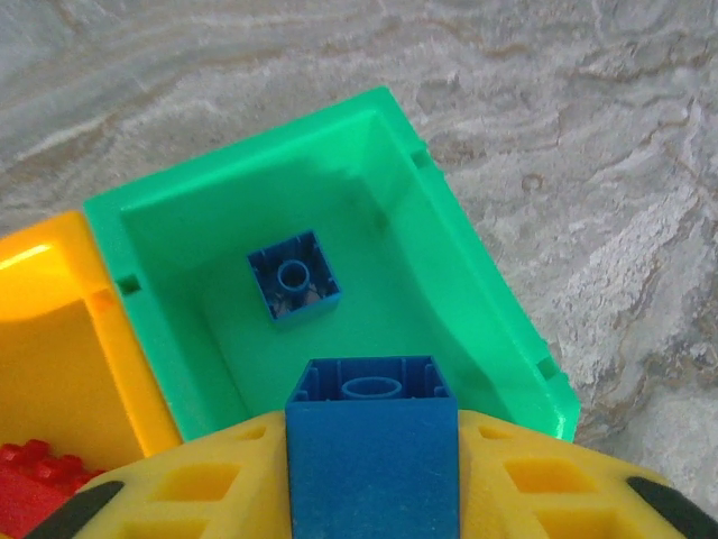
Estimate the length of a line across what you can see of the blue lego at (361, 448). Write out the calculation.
Actual span ~ 3.0 cm
Edges: (287, 451), (458, 446)
Apparent span = sqrt((458 - 287)**2 + (451 - 446)**2) = 171 px
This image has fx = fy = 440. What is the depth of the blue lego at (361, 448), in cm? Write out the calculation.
Distance from the camera = focal length * actual span / apparent span = 440 * 3.0 / 171 = 7.7 cm
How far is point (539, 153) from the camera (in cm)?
26.5
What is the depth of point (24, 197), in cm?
22.5
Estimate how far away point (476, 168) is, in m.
0.26
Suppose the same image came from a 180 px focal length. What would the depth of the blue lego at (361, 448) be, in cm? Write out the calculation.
Distance from the camera = focal length * actual span / apparent span = 180 * 3.0 / 171 = 3.2 cm
